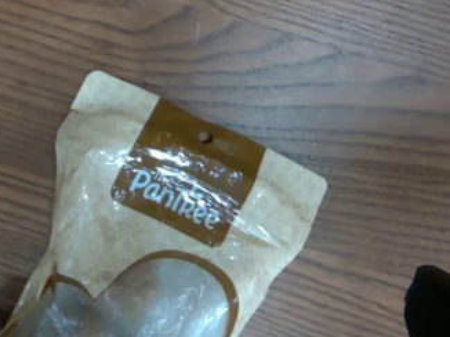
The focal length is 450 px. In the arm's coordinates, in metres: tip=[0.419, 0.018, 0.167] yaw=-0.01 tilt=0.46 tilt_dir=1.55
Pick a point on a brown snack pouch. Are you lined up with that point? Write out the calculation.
Brown snack pouch: pixel (187, 206)
Going straight down, the gripper lands at: (187, 189)
Error right in the picture ≈ -0.001 m
Error up in the picture ≈ -0.010 m
Picture right, in the arm's axes = (cos(yaw), sin(yaw)) = (cos(-0.01), sin(-0.01)) = (1.000, -0.010)
Picture up, in the arm's axes = (-sin(yaw), cos(yaw)) = (0.010, 1.000)
Move = error right × picture right + error up × picture up = -0.001 × (1.000, -0.010) + (-0.010) × (0.010, 1.000) = (-0.001, -0.010) m
Goal = tip + move = (0.419, 0.018) + (-0.001, -0.010) = (0.418, 0.008) m
Distance to move = √((-0.001)² + (-0.010)²) = 0.010 m
Lined up (within 0.02 m)? 0.010 < 0.02, so yes
